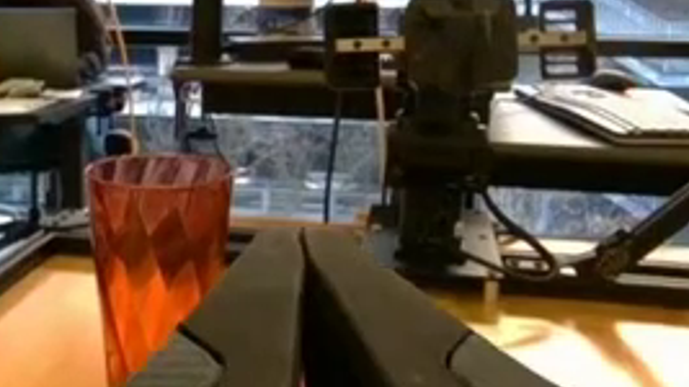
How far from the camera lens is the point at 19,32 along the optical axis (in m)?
2.162

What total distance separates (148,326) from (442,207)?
346 millimetres

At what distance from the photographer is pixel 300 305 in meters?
0.084

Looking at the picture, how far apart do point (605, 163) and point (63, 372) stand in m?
0.690

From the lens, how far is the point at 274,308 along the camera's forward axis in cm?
8.0

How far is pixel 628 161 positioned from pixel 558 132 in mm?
112

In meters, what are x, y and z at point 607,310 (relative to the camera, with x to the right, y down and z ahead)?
(0.212, 0.095, 0.739)

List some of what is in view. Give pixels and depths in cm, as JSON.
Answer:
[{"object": "cup", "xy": [161, 256], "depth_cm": 48.3}]

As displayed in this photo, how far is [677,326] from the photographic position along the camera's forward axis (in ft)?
2.355

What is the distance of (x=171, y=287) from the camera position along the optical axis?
1.610 feet

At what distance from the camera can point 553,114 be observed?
3.998 ft

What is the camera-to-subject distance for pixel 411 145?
74.2 centimetres

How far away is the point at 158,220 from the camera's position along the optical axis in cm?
47.9

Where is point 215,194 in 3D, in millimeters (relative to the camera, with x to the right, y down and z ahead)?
(-78, 1, 495)

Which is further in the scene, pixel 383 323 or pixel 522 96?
pixel 522 96

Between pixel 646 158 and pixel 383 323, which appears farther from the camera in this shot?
pixel 646 158
